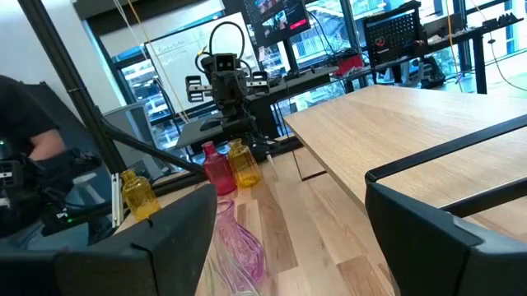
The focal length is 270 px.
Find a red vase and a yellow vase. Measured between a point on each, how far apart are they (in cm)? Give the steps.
Red vase: at (218, 172), depth: about 64.4 cm
Yellow vase: at (244, 165), depth: about 63.2 cm
Offset in the image plane: about 6.5 cm
Depth offset = 64.4 - 63.2 = 1.2 cm
Straight-line distance = sqrt(offset in the image plane^2 + depth offset^2) = sqrt(6.5^2 + 1.2^2) = 6.6 cm
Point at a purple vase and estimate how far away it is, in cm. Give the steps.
Pixel: (242, 245)
Edges: (226, 250), (251, 234)
Span in pixels = sqrt((251 - 226)^2 + (250 - 234)^2) = 30 px
Actual span: about 4.8 cm
Distance from the camera = focal length * actual span / span in pixels = 270 * 4.8 / 30 = 43.2 cm
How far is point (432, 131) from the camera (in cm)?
24.8
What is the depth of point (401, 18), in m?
2.268
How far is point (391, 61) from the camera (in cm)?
240.5
